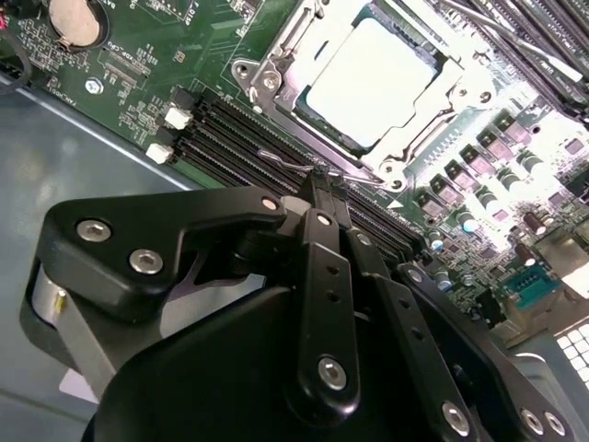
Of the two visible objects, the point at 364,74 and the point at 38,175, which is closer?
the point at 364,74

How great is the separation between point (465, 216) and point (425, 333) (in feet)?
0.42

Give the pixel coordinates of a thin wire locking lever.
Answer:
(280, 161)

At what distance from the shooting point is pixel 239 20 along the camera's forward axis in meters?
0.15

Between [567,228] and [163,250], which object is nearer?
[163,250]

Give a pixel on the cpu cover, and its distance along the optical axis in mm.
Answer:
(276, 64), 155 mm

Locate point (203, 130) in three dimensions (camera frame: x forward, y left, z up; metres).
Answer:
(0.173, 0.042, 0.042)

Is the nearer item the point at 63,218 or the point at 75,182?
the point at 63,218

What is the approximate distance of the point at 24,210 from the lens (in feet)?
0.66

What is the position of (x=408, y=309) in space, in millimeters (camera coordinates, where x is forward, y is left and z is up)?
(90, -28, -22)

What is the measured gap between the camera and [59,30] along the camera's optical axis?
0.15m

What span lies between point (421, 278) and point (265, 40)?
114 mm

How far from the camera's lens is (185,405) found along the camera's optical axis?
5.4cm

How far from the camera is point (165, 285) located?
0.229 ft

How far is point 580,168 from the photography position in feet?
0.59

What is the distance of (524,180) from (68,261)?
7.82 inches

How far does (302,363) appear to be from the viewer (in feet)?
0.20

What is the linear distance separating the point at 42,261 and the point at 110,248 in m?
0.01

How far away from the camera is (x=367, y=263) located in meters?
0.11
